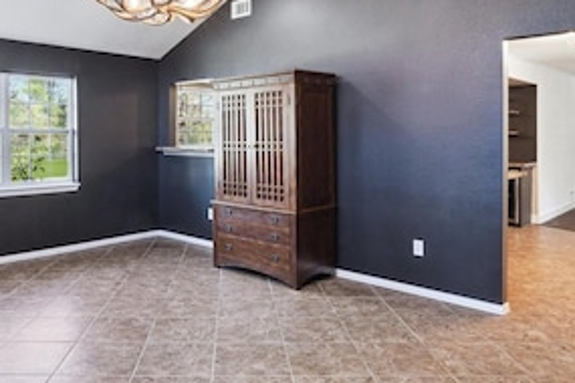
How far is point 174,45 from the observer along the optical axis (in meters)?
6.01

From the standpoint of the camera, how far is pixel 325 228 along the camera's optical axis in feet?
15.7

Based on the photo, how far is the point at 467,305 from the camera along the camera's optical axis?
419 cm

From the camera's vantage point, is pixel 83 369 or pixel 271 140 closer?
pixel 83 369

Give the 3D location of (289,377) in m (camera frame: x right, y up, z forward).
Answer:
(-0.02, -1.00, 2.95)

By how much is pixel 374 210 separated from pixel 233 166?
53.7 inches

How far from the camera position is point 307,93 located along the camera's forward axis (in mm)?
4462

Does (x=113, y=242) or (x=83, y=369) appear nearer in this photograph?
(x=83, y=369)

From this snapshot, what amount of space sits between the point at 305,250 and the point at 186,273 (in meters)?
1.20

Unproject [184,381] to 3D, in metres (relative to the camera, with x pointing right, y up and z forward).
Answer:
(-0.58, -1.01, 2.84)

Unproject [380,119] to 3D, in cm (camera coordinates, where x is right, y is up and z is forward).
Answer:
(77, 65, 450)

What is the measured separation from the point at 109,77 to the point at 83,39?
62cm

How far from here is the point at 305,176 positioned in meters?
4.53

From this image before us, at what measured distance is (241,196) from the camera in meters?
4.85

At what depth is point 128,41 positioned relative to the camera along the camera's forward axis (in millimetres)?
5591

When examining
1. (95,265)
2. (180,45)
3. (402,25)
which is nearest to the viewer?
(402,25)

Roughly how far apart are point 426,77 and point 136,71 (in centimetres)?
357

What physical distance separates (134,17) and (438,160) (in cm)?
259

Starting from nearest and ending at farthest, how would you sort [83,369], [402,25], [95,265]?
1. [83,369]
2. [402,25]
3. [95,265]

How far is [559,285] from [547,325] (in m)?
1.08

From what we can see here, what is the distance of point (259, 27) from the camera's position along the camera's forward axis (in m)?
5.22

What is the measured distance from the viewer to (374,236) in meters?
4.66

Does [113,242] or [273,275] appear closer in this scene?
[273,275]
